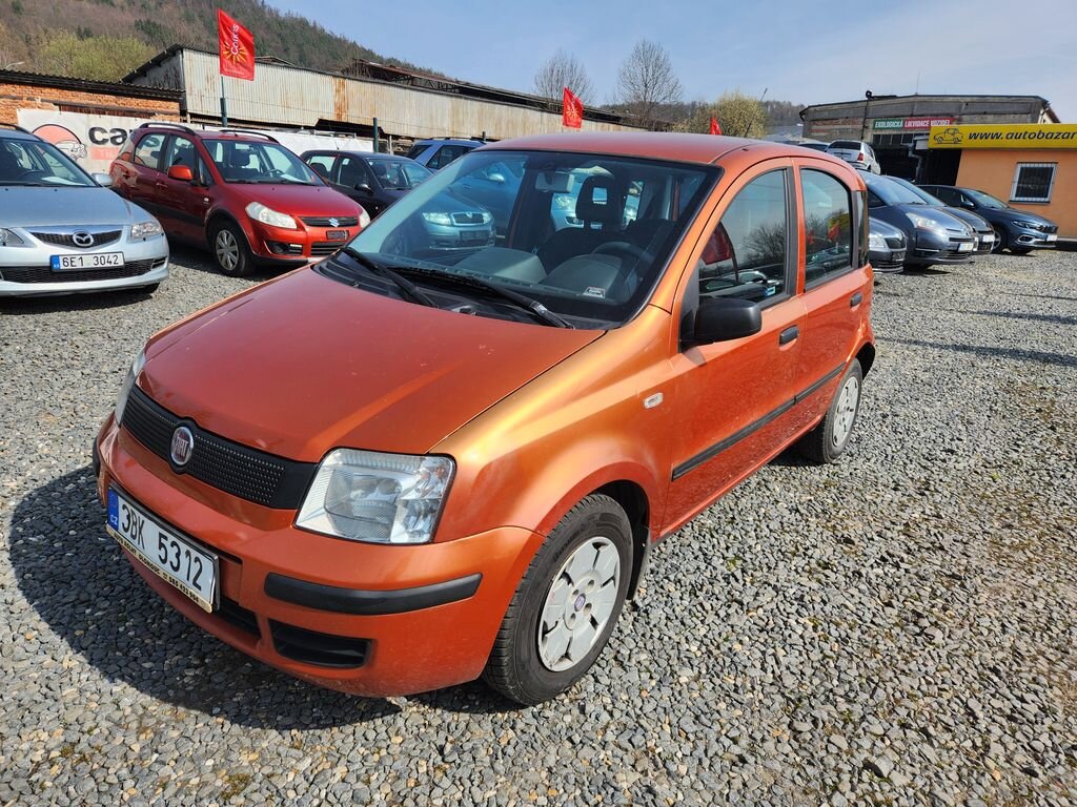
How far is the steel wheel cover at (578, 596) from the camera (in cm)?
183.0
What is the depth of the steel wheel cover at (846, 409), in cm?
357.4
